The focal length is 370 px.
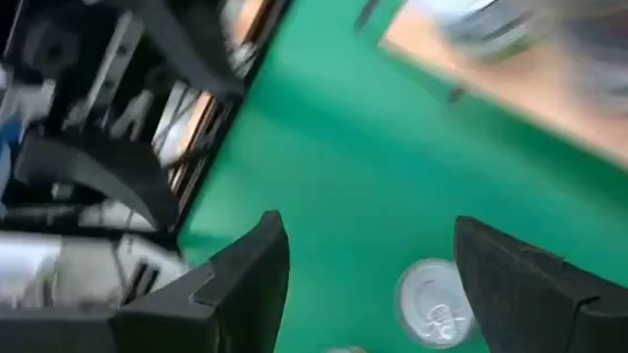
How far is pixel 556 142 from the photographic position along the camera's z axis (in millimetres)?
348

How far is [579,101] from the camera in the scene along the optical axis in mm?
214

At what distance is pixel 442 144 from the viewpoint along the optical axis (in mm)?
434

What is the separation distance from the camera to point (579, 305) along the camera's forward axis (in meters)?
0.058

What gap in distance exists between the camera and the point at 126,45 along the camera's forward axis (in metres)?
0.187

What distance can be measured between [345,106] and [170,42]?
425 millimetres

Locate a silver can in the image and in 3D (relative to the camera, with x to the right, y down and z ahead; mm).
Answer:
[436, 301], at (124, 128, 372)

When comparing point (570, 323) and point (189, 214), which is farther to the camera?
point (189, 214)

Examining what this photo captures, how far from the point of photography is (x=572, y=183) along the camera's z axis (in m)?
0.333

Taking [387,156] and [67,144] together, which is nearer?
[67,144]

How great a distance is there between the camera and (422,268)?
0.389m

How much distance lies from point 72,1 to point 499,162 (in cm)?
37.8

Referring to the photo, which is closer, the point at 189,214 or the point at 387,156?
the point at 387,156

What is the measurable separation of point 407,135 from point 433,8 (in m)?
0.249

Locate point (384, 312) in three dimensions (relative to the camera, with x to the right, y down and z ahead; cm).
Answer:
(8.6, 16.3, 44.6)

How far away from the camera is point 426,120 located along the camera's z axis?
1.493ft

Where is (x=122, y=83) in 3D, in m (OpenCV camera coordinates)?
(-0.100, -0.049, 0.200)

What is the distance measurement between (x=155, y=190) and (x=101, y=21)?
0.086m
